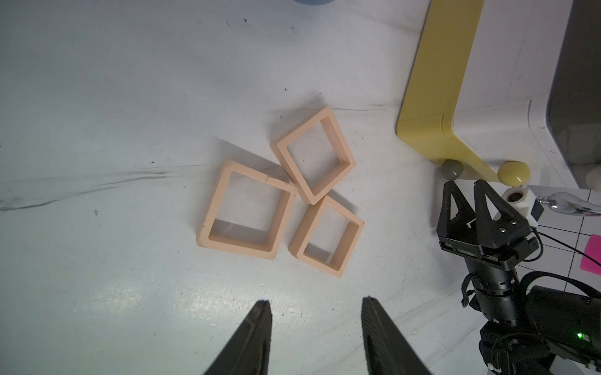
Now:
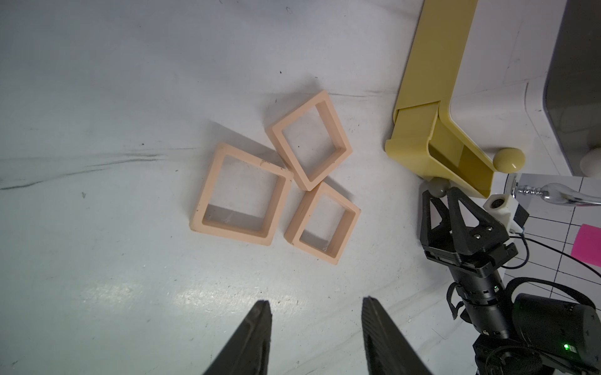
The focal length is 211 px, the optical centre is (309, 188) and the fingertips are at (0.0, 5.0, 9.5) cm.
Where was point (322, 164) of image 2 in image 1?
[326, 178]
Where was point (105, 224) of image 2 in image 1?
[116, 240]
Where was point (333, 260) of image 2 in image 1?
[337, 273]
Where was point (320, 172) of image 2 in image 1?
[324, 186]
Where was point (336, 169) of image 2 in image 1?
[340, 182]
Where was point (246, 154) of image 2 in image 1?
[251, 170]
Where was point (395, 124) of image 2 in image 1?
[399, 135]
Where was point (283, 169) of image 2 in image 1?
[288, 184]
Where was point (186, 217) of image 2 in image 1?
[193, 232]
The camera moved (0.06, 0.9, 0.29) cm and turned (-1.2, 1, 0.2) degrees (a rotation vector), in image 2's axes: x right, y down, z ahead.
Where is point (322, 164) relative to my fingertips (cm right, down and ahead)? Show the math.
In image 1: (326, 178)
Lens distortion: small, but non-square pixels can throw off triangulation
Depth ~ 23.4 cm
Right of the camera ~ 1.5 cm
Down from the camera ~ -2.5 cm
From the fingertips = (right, down, depth) - fingertips = (1.5, -2.5, 23.4) - (0.0, 5.0, 9.5) = (1.5, -7.5, 13.9) cm
Between the fingers? no
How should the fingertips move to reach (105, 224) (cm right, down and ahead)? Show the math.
In image 1: (116, 240)
Lens distortion: small, but non-square pixels can throw off triangulation
Depth ~ 15.0 cm
Right of the camera ~ -14.6 cm
Down from the camera ~ 2.4 cm
From the fingertips = (right, down, depth) - fingertips = (-14.6, 2.4, 15.0) - (0.0, 5.0, 9.5) = (-14.6, -2.6, 5.5) cm
Between the fingers? no
